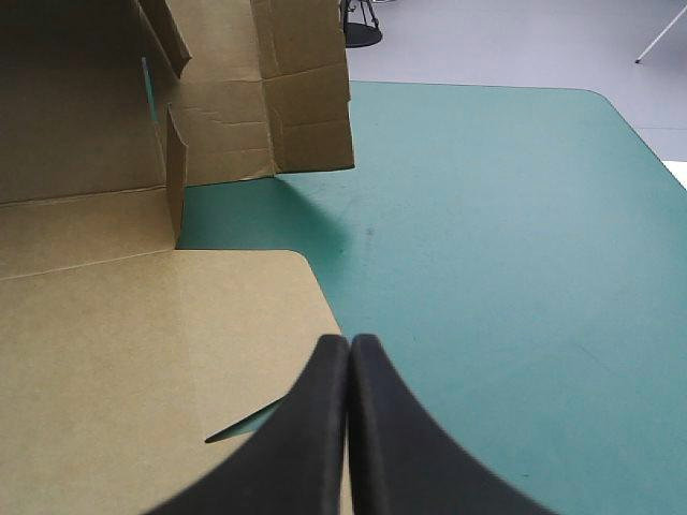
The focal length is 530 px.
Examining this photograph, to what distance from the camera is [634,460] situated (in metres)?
0.29

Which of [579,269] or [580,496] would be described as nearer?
[580,496]

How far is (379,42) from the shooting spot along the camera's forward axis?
10.110ft

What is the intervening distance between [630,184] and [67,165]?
51.4cm

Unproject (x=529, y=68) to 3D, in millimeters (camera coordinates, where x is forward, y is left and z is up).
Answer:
(2859, -1003, 880)

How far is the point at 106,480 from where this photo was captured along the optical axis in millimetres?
270

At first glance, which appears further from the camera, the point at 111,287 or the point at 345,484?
the point at 111,287

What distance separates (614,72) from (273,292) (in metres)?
3.03

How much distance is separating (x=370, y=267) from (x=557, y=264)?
0.493 ft

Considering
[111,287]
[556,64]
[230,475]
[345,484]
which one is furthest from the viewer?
[556,64]

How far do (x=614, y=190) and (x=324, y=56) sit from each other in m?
0.31

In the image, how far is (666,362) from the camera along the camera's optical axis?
0.35 m

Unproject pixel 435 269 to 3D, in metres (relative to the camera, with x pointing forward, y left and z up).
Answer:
(0.413, -0.072, -0.029)

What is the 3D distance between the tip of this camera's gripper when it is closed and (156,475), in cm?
20.1

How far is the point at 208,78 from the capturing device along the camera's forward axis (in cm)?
48.0

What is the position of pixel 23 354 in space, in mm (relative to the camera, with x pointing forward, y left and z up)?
(322, 192, -74)

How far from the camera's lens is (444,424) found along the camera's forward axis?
306mm

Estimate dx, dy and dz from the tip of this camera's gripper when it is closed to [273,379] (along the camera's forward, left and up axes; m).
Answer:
(0.199, 0.043, -0.057)

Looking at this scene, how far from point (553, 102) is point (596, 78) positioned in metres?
2.42

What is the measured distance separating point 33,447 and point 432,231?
315mm

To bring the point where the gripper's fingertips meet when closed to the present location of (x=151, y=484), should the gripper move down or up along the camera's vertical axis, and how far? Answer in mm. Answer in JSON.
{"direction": "down", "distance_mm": 95}

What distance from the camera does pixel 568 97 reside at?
2.294 feet

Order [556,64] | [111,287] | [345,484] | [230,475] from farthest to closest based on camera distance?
[556,64] → [111,287] → [345,484] → [230,475]

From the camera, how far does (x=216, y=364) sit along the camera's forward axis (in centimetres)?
32.7

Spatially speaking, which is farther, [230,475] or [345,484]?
[345,484]

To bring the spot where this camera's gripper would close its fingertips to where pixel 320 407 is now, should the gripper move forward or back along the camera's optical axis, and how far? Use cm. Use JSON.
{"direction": "back", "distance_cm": 3.6}

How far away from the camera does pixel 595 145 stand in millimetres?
594
